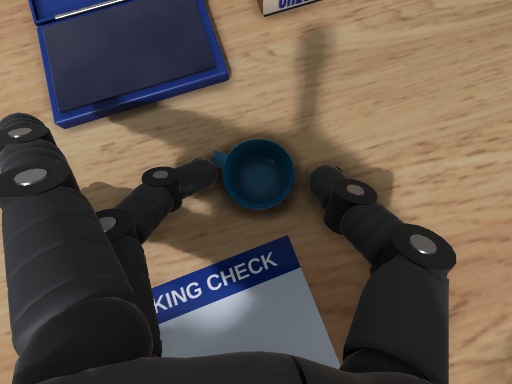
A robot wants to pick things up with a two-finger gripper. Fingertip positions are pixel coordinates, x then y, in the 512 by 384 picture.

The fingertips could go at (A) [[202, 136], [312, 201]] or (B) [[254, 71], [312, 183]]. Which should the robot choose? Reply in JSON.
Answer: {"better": "A", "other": "slips"}

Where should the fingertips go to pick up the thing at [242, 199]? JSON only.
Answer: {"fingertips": [[197, 180], [311, 176]]}

